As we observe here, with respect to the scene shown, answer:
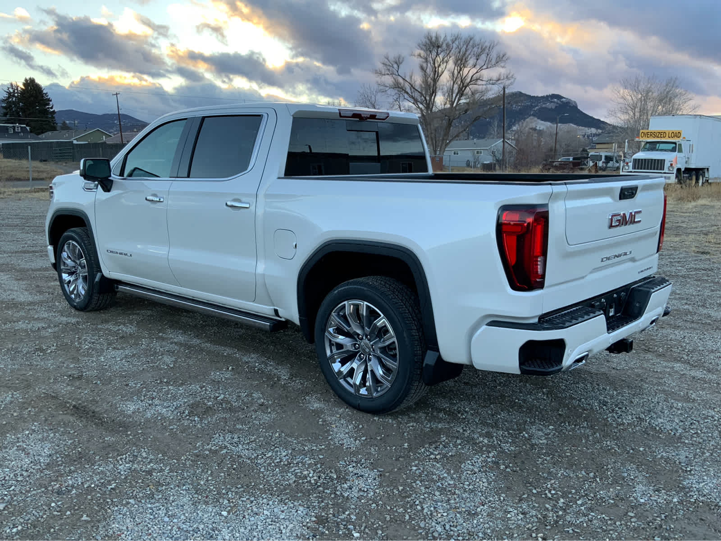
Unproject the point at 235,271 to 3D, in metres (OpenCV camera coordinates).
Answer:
(-0.91, 0.01, 4.27)

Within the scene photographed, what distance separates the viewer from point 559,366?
297 cm

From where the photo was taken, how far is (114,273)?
555 cm

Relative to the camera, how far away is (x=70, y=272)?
6.13 metres

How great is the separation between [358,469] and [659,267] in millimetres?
7167

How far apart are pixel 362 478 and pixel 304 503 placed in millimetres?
359

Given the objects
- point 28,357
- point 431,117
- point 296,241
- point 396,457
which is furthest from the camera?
point 431,117

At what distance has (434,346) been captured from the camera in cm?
330

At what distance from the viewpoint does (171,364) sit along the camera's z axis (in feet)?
15.1

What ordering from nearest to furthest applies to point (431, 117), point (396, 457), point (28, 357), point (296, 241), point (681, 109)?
point (396, 457) < point (296, 241) < point (28, 357) < point (431, 117) < point (681, 109)

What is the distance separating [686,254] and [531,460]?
812 centimetres

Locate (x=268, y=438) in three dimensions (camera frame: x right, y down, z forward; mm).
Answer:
(-534, 980, 3416)

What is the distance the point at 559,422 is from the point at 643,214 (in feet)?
4.54

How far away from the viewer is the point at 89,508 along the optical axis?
2.72 meters

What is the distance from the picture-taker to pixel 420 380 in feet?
11.4

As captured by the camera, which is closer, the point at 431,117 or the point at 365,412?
the point at 365,412

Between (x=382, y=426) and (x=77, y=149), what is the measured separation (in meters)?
53.4

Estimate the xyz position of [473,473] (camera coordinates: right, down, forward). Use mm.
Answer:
(588, 1057, 3055)

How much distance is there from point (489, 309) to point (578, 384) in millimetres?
1669

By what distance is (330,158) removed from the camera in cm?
452

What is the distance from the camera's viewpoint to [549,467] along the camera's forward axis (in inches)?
123

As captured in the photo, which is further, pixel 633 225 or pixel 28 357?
pixel 28 357
